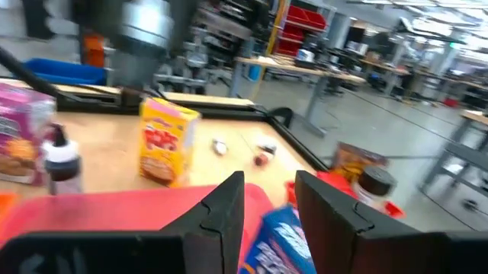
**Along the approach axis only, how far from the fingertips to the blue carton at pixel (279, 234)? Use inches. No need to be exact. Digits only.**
2

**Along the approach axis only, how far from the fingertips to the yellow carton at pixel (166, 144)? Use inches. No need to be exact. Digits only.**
9

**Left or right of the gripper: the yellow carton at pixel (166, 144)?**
left

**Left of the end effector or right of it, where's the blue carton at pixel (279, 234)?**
right

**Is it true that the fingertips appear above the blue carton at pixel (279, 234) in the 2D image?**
yes

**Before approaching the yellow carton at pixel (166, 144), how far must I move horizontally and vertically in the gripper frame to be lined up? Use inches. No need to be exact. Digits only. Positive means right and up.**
[-5, -3]

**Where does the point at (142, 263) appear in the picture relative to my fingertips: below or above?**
below

